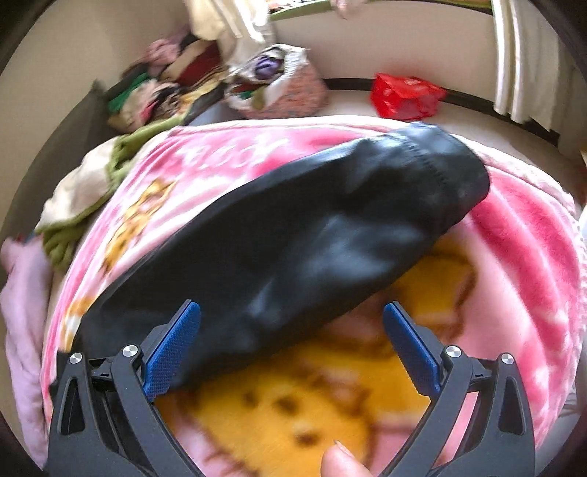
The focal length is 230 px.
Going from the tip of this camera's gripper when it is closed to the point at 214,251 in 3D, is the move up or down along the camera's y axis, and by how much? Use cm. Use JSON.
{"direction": "up", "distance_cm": 3.0}

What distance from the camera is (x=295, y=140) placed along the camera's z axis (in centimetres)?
22.5

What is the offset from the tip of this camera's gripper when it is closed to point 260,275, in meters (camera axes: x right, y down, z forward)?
(-0.020, -0.016, 0.004)

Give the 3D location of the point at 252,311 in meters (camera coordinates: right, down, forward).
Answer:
(-0.022, 0.040, 0.122)

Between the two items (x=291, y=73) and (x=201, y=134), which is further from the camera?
(x=291, y=73)

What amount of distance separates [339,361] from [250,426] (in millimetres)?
70

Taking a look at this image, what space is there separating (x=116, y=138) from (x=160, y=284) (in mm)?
960

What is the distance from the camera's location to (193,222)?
153 mm

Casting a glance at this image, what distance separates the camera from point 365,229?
11.6 cm

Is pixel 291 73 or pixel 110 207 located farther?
pixel 291 73

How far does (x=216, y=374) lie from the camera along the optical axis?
0.119 meters

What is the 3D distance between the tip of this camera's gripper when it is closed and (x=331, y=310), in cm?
2.7

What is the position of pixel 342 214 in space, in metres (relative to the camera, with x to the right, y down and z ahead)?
(0.029, -0.015, 0.125)

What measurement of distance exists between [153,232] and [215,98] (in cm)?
137.1

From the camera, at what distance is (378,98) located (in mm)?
1003

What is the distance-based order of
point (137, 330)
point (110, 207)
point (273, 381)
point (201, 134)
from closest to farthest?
point (273, 381), point (137, 330), point (201, 134), point (110, 207)

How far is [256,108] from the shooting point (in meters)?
1.084

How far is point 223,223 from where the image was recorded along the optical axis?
14.3cm

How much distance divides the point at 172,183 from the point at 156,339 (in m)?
0.310

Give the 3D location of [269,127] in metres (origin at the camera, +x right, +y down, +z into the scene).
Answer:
(-0.030, -0.150, 0.271)

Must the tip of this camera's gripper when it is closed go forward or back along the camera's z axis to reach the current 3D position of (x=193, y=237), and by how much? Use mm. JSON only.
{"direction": "forward", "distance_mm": 21}

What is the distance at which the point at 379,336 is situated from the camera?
0.113 meters

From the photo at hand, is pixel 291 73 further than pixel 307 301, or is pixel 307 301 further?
pixel 291 73

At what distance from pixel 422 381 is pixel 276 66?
139.5cm

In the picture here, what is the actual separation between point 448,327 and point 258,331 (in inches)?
4.30

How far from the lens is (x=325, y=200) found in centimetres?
12.8

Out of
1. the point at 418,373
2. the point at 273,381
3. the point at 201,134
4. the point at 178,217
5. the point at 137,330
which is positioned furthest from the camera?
the point at 201,134
